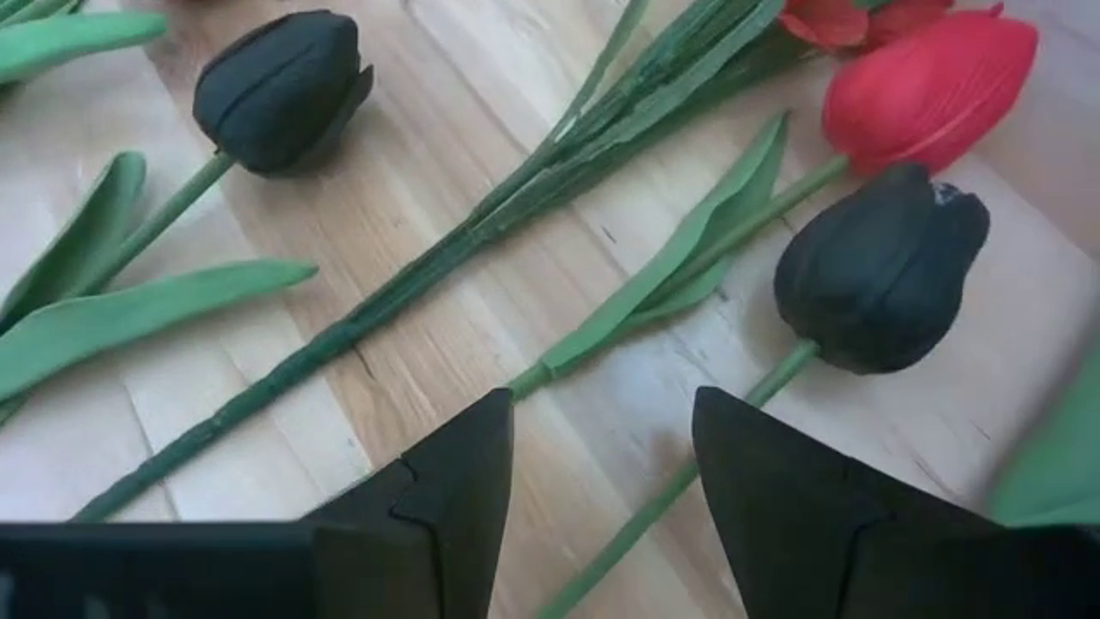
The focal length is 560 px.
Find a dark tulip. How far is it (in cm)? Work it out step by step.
Position in the image: (882, 267)
Edge pixels: (813, 342), (962, 193)
Apparent span = √((962 - 813)² + (342 - 193)²) = 211 px
Physical span ≈ 4.2 cm
Depth = focal length × physical span / apparent span = 560 × 4.2 / 211 = 11.1 cm
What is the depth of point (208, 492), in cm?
12.9
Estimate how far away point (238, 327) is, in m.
0.142
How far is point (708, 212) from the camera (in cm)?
13.4
